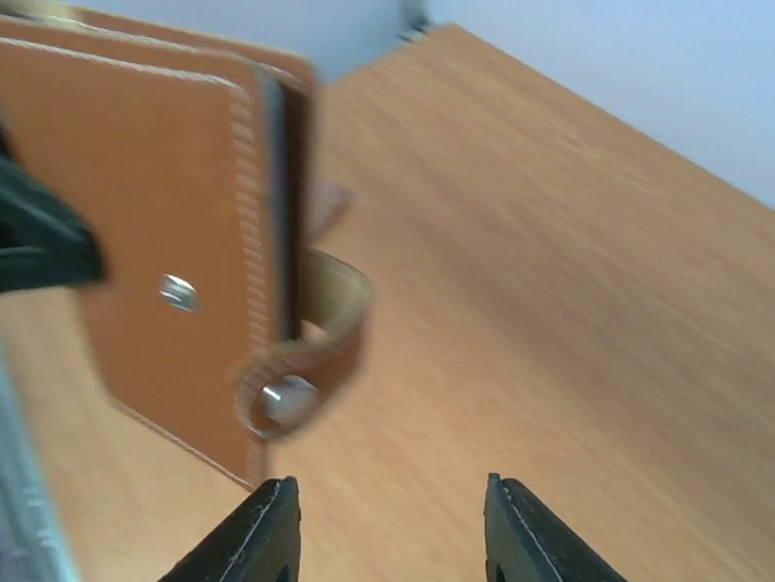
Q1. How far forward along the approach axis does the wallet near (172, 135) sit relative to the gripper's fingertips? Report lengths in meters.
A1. Approximately 0.029 m

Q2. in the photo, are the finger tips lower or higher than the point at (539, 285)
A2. Lower

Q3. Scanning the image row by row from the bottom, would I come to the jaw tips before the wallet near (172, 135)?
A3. Yes

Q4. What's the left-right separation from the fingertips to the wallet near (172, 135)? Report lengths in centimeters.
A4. 4.0 cm left

